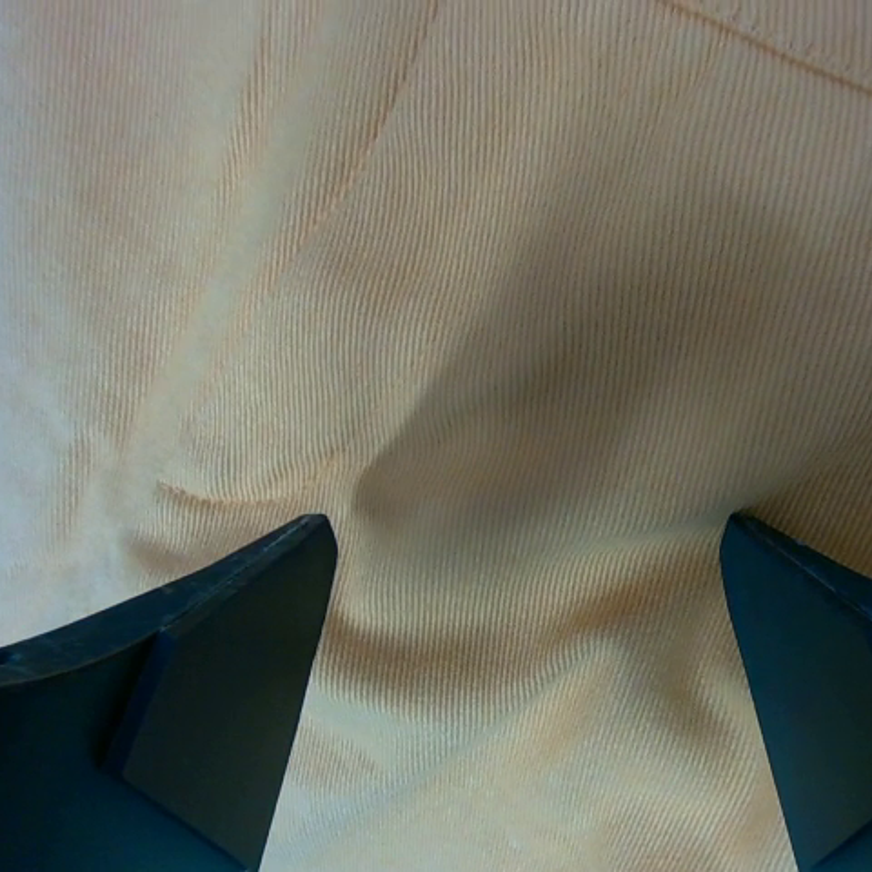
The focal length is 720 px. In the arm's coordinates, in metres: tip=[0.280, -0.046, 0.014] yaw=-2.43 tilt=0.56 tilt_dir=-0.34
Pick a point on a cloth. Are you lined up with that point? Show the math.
Cloth: pixel (520, 289)
Where the gripper would land: (528, 527)
Error right in the image ≈ -0.003 m
Error up in the image ≈ 0.049 m
Image right, in the arm's axes = (cos(yaw), sin(yaw)) = (cos(-2.43), sin(-2.43)) = (-0.757, -0.653)
Image up, in the arm's axes = (-sin(yaw), cos(yaw)) = (0.653, -0.757)
Move = error right * image right + error up * image up = -0.003 * (-0.757, -0.653) + 0.049 * (0.653, -0.757) = (0.034, -0.035) m
Goal = tip + move = (0.280, -0.046) + (0.034, -0.035) = (0.314, -0.081) m
Length of the move = sqrt(0.034^2 + (-0.035)^2) = 0.049 m
Lined up (within 0.02 m)? 0.049 >= 0.02, so no
